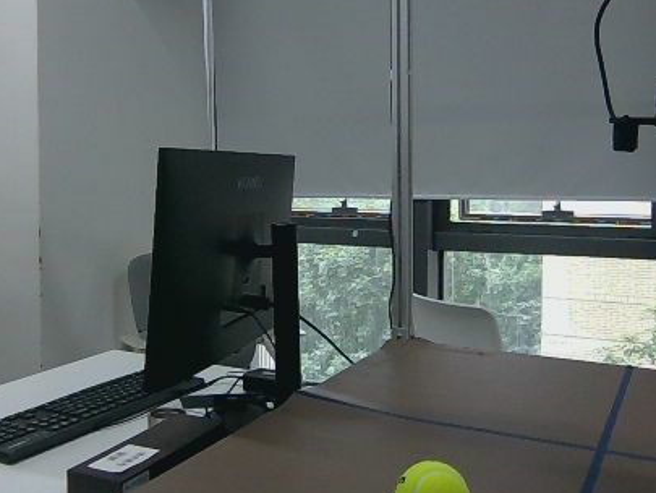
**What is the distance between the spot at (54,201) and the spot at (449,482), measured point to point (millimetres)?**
About 1933mm.

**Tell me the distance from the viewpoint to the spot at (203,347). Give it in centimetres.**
About 108.8cm.

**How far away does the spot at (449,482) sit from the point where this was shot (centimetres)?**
About 65.7cm.

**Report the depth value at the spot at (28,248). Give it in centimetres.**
About 227.8cm.

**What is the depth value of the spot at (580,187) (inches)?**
About 100.1in.

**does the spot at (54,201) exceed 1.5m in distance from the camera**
Yes.

